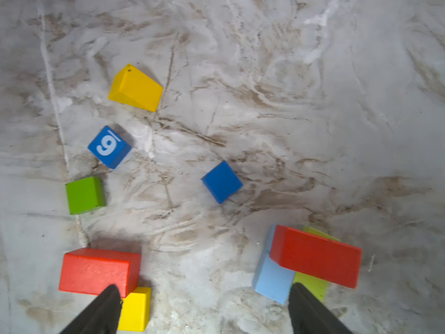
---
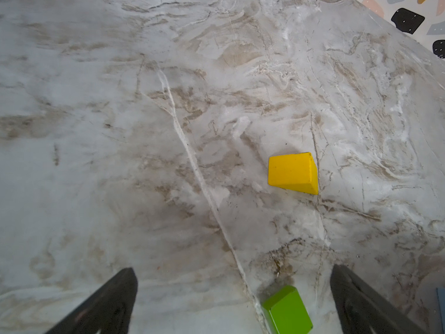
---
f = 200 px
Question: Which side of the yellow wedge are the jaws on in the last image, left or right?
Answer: left

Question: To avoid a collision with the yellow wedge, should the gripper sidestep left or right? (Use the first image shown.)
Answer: right

